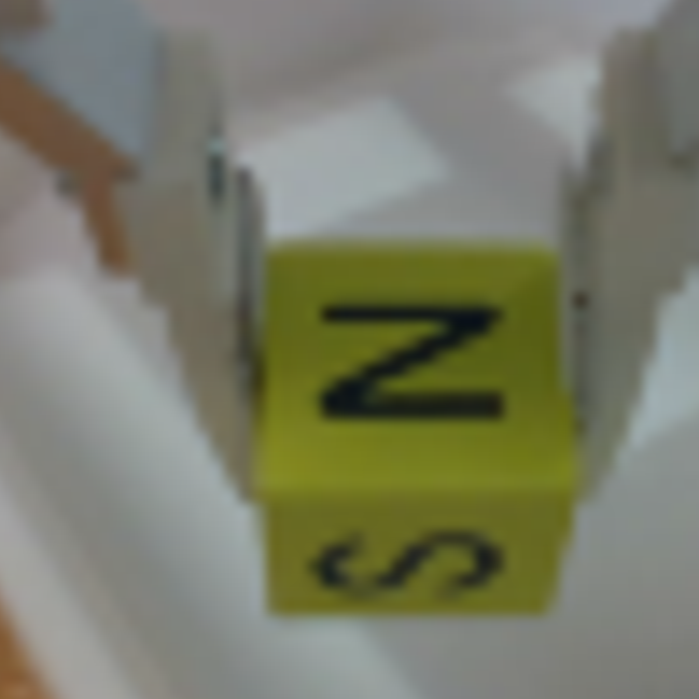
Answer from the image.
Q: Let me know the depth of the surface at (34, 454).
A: Approx. 38.4 centimetres
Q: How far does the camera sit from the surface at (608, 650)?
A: Approx. 32.6 centimetres
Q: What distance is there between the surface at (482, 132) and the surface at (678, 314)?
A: Approx. 10.5 centimetres
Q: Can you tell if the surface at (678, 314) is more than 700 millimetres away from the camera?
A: No
